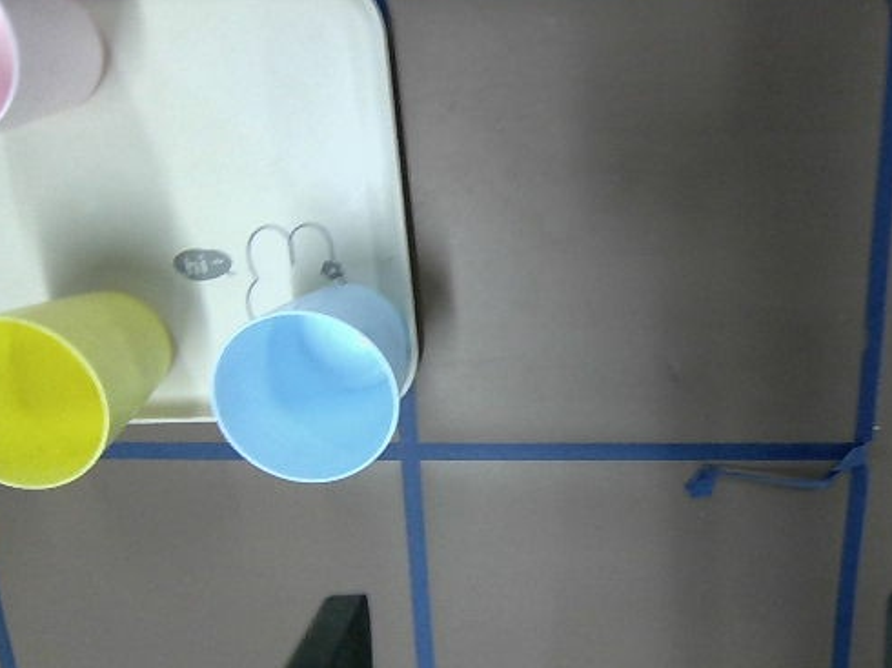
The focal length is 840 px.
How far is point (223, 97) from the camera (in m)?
0.39
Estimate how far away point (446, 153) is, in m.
0.40
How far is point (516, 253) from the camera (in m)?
0.42
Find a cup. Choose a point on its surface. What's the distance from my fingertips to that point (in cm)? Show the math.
Where the fingertips would meet: at (636, 610), depth ≈ 16.0 cm
Cup: at (50, 377), depth ≈ 40.0 cm
Ahead = object depth - fingertip depth = 40.0 - 16.0 = 24.0 cm
Right of the fingertips ≈ -26.0 cm
Down from the fingertips ≈ -2.4 cm
Total distance = √(ahead² + right² + down²) = √(24.0² + (-26.0)² + (-2.4)²) = 35.5 cm
